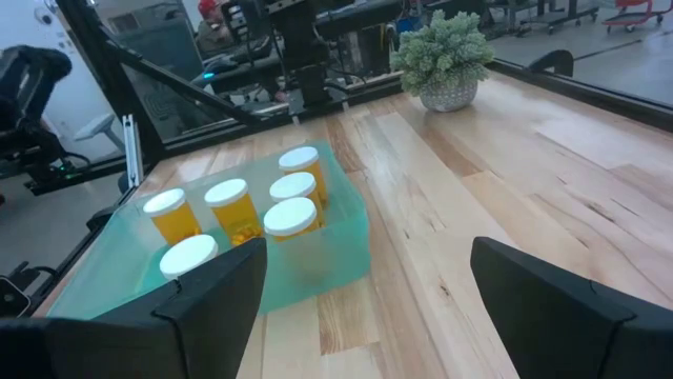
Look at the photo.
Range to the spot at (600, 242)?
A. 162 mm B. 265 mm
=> B. 265 mm
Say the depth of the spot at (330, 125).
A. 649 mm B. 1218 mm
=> A. 649 mm
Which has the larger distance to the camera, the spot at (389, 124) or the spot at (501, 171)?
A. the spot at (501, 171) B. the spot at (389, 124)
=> B. the spot at (389, 124)
